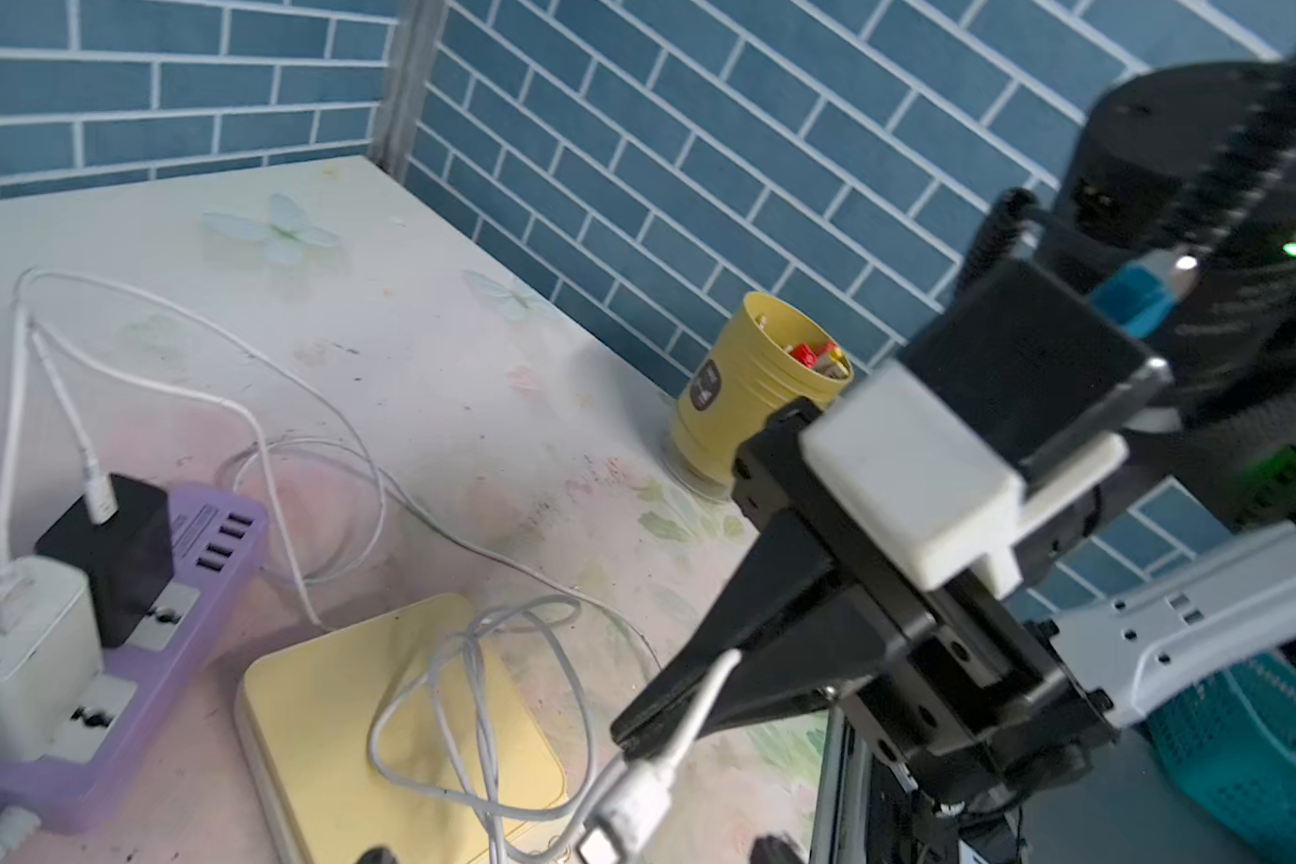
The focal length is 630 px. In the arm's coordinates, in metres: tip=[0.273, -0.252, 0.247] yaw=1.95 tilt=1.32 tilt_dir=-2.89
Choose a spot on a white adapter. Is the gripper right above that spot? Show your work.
White adapter: pixel (13, 676)
Spot straight below the gripper: below the image
Error right in the image: about -0.130 m
Error up in the image: about 0.078 m
Image right, in the arm's axes = (cos(yaw), sin(yaw)) = (cos(1.95), sin(1.95)) = (-0.370, 0.929)
Image up, in the arm's axes = (-sin(yaw), cos(yaw)) = (-0.929, -0.370)
Move = error right * image right + error up * image up = -0.130 * (-0.370, 0.929) + 0.078 * (-0.929, -0.370) = (-0.024, -0.150) m
New position = tip + move = (0.273, -0.252) + (-0.024, -0.150) = (0.249, -0.402) m
Length of the move = sqrt((-0.024)^2 + (-0.150)^2) = 0.152 m
Lined up (within 0.02 m)? 0.152 >= 0.02, so no
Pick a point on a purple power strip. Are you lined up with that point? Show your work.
Purple power strip: pixel (70, 793)
Spot straight below the gripper: below the image
Error right in the image: about -0.111 m
Error up in the image: about 0.066 m
Image right, in the arm's axes = (cos(yaw), sin(yaw)) = (cos(1.95), sin(1.95)) = (-0.370, 0.929)
Image up, in the arm's axes = (-sin(yaw), cos(yaw)) = (-0.929, -0.370)
Move = error right * image right + error up * image up = -0.111 * (-0.370, 0.929) + 0.066 * (-0.929, -0.370) = (-0.020, -0.128) m
New position = tip + move = (0.273, -0.252) + (-0.020, -0.128) = (0.253, -0.380) m
Length of the move = sqrt((-0.020)^2 + (-0.128)^2) = 0.130 m
Lined up (within 0.02 m)? 0.130 >= 0.02, so no
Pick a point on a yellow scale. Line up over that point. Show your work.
Yellow scale: pixel (315, 692)
Spot straight below the gripper: below the image
Error right in the image: about -0.038 m
Error up in the image: about 0.122 m
Image right, in the arm's axes = (cos(yaw), sin(yaw)) = (cos(1.95), sin(1.95)) = (-0.370, 0.929)
Image up, in the arm's axes = (-sin(yaw), cos(yaw)) = (-0.929, -0.370)
Move = error right * image right + error up * image up = -0.038 * (-0.370, 0.929) + 0.122 * (-0.929, -0.370) = (-0.099, -0.080) m
New position = tip + move = (0.273, -0.252) + (-0.099, -0.080) = (0.174, -0.332) m
Length of the move = sqrt((-0.099)^2 + (-0.080)^2) = 0.127 m
Lined up before the move (within 0.02 m)? 0.127 >= 0.02, so no
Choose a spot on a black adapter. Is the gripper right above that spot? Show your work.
Black adapter: pixel (120, 550)
Spot straight below the gripper: below the image
Error right in the image: about -0.124 m
Error up in the image: about 0.134 m
Image right, in the arm's axes = (cos(yaw), sin(yaw)) = (cos(1.95), sin(1.95)) = (-0.370, 0.929)
Image up, in the arm's axes = (-sin(yaw), cos(yaw)) = (-0.929, -0.370)
Move = error right * image right + error up * image up = -0.124 * (-0.370, 0.929) + 0.134 * (-0.929, -0.370) = (-0.079, -0.165) m
New position = tip + move = (0.273, -0.252) + (-0.079, -0.165) = (0.194, -0.417) m
Length of the move = sqrt((-0.079)^2 + (-0.165)^2) = 0.183 m
Lined up (within 0.02 m)? 0.183 >= 0.02, so no
